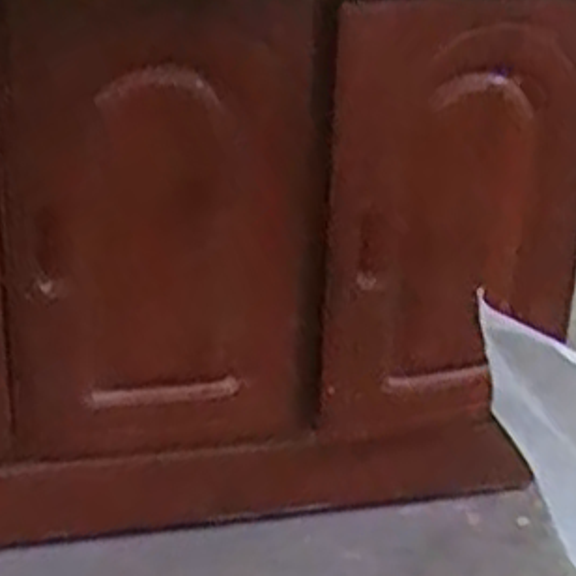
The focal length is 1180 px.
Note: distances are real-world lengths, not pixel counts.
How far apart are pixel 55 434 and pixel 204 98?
417 millimetres

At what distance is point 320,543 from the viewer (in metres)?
1.428

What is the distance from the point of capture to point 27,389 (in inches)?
51.63

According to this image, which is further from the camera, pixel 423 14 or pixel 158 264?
pixel 158 264

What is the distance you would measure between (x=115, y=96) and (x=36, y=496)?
48.6 cm

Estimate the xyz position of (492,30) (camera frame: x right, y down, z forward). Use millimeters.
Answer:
(201, -252, 1150)

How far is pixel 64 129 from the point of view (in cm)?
114.6

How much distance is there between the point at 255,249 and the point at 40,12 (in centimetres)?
41.9

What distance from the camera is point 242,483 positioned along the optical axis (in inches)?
54.57

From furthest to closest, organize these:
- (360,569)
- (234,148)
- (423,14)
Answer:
(360,569), (234,148), (423,14)

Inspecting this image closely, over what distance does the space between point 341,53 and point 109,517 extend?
1.980 feet

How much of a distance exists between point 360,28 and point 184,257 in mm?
342

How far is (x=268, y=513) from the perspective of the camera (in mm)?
1419

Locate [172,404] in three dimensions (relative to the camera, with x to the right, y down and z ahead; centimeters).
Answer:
(-13.1, 13.3, 135.4)

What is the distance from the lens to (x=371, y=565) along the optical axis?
1.425 meters

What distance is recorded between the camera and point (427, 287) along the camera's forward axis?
1268 mm

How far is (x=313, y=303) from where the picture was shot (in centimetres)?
129.9

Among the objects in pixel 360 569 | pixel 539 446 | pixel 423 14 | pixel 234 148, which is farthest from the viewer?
pixel 360 569

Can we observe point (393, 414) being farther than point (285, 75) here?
Yes

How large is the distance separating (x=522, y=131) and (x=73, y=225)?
1.564 ft

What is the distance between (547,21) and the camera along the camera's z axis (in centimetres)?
117.1

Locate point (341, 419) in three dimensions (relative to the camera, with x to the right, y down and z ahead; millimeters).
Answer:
(62, 152, 1359)

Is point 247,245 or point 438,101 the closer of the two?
point 438,101
